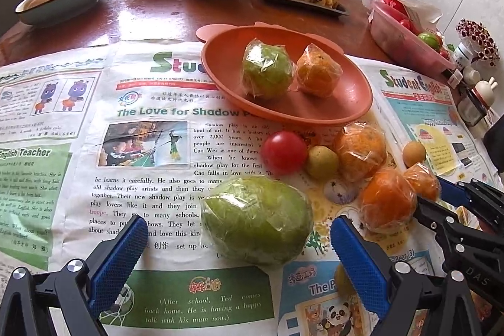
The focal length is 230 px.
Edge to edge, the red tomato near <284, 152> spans 2.9 cm.
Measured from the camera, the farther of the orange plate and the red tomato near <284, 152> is the orange plate.
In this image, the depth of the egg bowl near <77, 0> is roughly 21.2 cm.
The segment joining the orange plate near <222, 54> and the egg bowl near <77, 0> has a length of 26.1 cm.
